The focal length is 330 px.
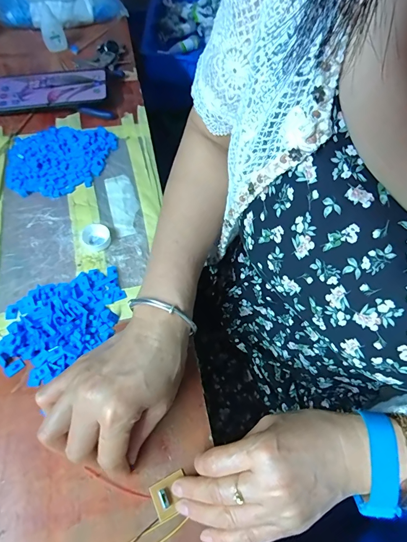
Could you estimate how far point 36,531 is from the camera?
10.47 inches

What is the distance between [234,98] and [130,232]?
19.8 centimetres

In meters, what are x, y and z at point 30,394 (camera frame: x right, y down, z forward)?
(-0.157, 0.112, 0.316)

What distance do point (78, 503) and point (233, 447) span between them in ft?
0.450

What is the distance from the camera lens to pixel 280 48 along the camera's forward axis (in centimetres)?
19.7

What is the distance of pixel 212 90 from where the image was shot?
0.944ft

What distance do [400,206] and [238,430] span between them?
0.316 metres

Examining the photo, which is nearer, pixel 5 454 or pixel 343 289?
pixel 343 289

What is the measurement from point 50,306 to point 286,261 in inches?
9.58

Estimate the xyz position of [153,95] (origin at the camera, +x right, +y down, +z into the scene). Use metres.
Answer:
(-0.149, -0.528, 0.998)

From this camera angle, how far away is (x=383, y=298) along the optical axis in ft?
0.649

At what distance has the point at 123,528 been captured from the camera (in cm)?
26.7

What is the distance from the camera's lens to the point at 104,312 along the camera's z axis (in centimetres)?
34.9

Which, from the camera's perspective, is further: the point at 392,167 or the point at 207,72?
the point at 207,72

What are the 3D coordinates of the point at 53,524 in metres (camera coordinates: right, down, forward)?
(-0.115, 0.195, 0.268)

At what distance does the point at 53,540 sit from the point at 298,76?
0.365 m

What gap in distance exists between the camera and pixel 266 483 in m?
0.222

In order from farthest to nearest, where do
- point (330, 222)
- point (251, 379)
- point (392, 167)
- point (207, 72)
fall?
point (251, 379) → point (207, 72) → point (330, 222) → point (392, 167)

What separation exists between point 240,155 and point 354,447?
23.4 cm

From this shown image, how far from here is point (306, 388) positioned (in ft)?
1.336

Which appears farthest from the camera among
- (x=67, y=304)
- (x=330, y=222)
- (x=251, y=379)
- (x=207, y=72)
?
(x=251, y=379)

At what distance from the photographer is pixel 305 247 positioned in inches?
8.76

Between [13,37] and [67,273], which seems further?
[13,37]
